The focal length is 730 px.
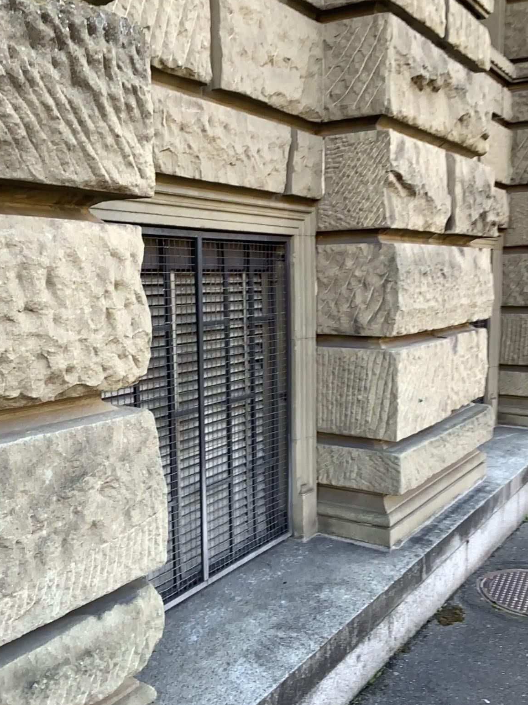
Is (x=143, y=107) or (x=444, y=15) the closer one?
(x=143, y=107)

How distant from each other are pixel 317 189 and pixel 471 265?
1.11 meters

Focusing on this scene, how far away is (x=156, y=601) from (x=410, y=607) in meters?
1.67

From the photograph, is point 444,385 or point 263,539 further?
point 444,385

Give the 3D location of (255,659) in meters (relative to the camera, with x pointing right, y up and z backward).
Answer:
(-0.03, -1.07, -2.53)

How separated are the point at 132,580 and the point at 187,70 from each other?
5.61 ft

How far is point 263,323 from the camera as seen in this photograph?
11.3ft

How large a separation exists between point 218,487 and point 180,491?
0.86 feet

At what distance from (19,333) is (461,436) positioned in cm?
311

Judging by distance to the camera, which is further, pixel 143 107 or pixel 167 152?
pixel 167 152

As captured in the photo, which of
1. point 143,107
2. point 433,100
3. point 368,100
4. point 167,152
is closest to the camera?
point 143,107

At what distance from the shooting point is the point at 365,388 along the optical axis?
3.51 meters

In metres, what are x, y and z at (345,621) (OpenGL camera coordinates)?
(0.32, -1.05, -2.82)

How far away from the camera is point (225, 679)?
2402 millimetres

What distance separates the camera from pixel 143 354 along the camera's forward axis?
6.41ft

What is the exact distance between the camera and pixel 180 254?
9.45 ft

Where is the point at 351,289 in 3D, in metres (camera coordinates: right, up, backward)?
(0.42, 0.31, -3.51)

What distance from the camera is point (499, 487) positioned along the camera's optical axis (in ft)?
14.7

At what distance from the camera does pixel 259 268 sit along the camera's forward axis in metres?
3.40

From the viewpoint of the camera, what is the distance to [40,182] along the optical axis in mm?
1699

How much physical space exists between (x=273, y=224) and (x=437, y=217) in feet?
3.25

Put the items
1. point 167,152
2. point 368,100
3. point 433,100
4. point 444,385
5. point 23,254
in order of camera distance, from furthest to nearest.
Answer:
point 444,385 > point 433,100 > point 368,100 > point 167,152 > point 23,254

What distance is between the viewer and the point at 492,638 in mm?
3315
